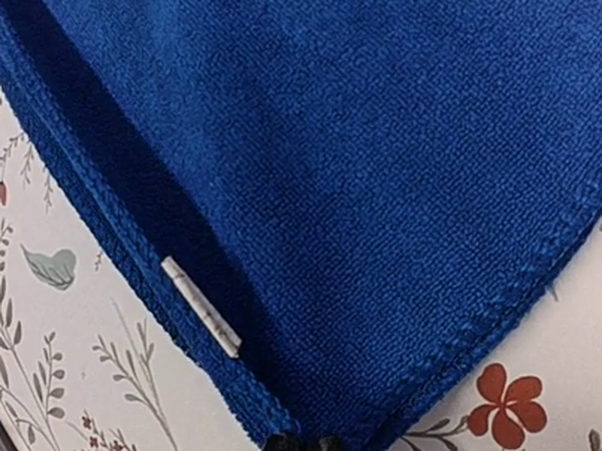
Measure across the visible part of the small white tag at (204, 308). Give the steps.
Real size ≈ 3.0 cm
Endpoints: (165, 258), (238, 352)
Size in the image = √((238 − 165)² + (352 − 258)²) = 119 px
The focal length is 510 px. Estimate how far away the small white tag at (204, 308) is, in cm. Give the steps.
Depth = focal length × real size / size in the image = 510 × 3.0 / 119 = 12.9 cm
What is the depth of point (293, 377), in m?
0.113
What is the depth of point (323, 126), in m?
0.113
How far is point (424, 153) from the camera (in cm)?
10.4
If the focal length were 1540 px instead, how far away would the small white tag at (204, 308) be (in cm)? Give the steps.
Depth = focal length × real size / size in the image = 1540 × 3.0 / 119 = 38.8 cm
